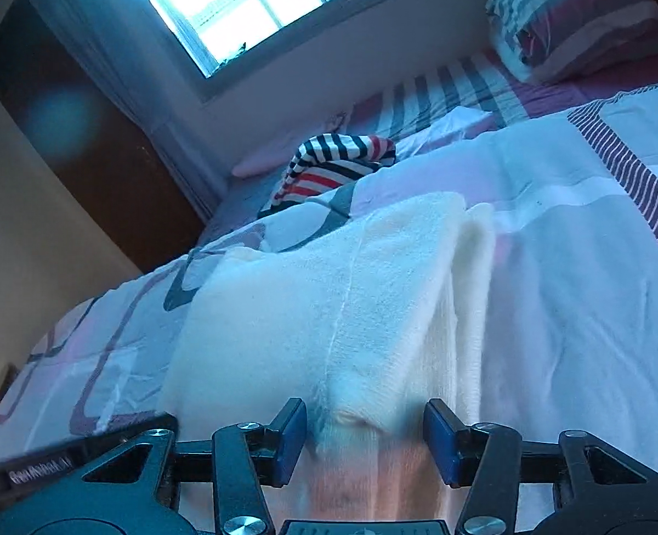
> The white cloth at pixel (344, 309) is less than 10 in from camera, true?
yes
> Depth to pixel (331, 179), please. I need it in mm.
about 830 mm
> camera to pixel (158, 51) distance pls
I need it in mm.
about 1734 mm
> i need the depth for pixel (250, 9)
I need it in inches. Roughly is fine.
about 67 in
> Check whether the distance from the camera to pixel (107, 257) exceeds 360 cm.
no
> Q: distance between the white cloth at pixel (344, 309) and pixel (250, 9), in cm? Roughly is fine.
about 205 cm
